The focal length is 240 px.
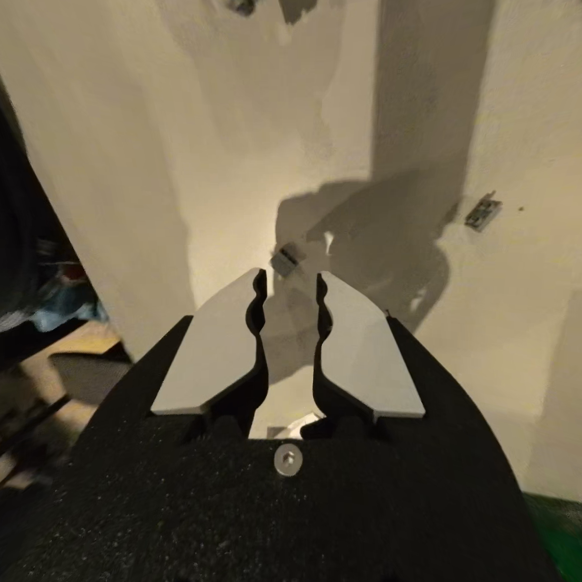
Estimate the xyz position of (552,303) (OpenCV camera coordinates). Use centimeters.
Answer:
(16.5, 0.8, 15.4)

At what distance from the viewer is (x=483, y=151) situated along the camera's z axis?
130 mm

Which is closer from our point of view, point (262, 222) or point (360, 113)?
point (360, 113)

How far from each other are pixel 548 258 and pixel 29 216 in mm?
395

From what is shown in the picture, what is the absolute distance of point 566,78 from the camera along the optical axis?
0.371ft

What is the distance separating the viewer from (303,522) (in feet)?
0.137

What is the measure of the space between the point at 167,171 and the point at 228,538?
19.2 cm

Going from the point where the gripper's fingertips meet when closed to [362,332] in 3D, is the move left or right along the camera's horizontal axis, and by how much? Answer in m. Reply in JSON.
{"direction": "right", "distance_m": 0.025}

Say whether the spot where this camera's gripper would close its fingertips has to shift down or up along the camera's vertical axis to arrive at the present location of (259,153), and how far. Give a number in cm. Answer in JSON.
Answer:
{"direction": "up", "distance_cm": 7.6}

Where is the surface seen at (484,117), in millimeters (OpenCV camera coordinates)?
(99, -88, 125)

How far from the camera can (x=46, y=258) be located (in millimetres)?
242

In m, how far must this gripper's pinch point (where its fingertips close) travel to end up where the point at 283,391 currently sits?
0.135

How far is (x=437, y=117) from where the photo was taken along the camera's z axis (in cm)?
12.8

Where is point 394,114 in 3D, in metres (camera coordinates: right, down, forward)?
(0.056, -0.095, 0.131)

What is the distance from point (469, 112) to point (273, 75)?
105 millimetres

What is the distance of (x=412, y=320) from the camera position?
0.177 metres

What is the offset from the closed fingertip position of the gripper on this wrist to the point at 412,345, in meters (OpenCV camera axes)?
(0.040, 0.028, -0.062)

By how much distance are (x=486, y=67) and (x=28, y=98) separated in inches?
10.92

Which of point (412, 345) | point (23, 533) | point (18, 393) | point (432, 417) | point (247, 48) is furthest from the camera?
point (18, 393)

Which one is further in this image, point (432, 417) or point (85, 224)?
point (85, 224)

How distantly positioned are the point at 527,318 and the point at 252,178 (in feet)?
0.663

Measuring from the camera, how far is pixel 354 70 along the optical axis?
0.416ft

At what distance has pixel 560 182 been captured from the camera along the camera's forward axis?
0.424ft

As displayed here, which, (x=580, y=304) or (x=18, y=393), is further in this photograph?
(x=18, y=393)

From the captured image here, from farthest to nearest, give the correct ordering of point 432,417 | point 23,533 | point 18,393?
1. point 18,393
2. point 23,533
3. point 432,417

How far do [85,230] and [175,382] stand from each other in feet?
0.669

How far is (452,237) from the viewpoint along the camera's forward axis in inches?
5.91
